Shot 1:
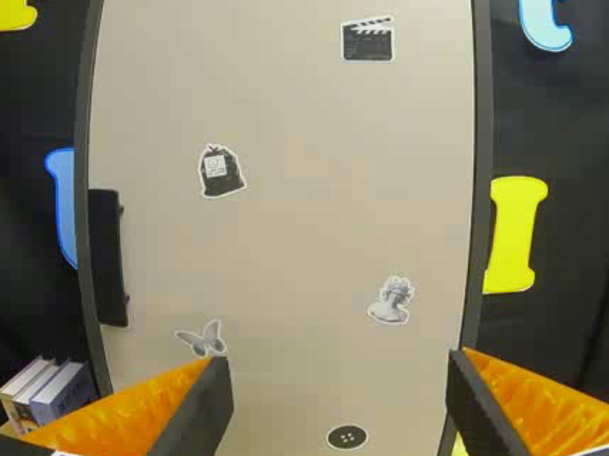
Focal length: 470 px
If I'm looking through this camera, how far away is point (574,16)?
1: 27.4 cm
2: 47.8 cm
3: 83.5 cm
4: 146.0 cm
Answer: 3
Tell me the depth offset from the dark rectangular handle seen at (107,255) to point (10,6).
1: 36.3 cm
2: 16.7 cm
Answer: 1
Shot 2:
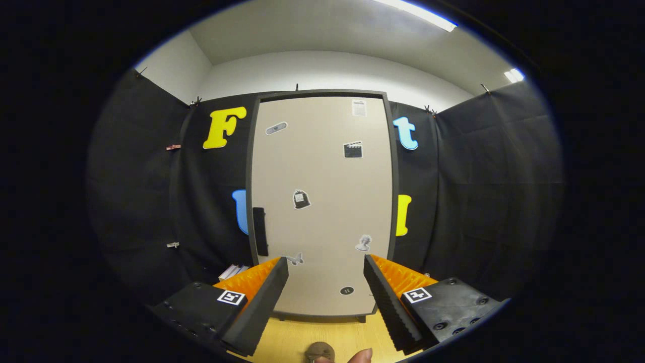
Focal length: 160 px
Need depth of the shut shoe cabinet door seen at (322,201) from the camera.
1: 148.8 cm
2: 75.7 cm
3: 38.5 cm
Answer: 3
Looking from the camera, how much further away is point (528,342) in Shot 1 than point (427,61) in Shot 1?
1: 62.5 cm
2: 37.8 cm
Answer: 1
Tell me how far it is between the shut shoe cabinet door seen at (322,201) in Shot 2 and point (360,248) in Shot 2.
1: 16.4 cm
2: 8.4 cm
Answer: 1
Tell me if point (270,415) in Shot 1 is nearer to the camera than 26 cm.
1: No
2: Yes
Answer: 1
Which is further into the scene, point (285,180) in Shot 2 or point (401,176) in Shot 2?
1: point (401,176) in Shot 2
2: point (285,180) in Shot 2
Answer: 1
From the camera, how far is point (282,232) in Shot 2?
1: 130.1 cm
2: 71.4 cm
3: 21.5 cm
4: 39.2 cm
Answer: 4
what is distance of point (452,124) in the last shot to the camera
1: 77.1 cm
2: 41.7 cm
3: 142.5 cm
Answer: 1
